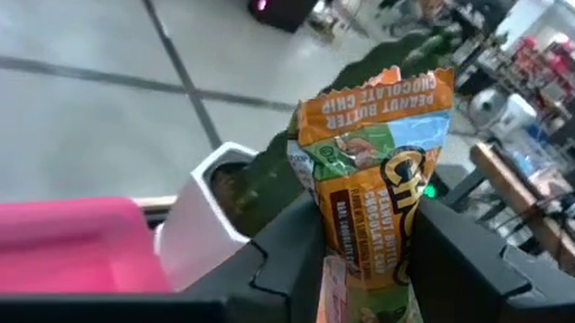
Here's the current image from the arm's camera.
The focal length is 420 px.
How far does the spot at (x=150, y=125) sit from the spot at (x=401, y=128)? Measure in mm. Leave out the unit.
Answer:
2069
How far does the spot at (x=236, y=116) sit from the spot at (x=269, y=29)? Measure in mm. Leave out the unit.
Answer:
1536
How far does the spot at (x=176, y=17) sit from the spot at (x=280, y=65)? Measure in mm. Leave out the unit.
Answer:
866
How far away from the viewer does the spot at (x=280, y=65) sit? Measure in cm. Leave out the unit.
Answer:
335.6
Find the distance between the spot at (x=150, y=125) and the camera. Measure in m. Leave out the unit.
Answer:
2.040
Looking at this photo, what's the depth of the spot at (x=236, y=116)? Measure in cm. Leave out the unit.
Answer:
251.0
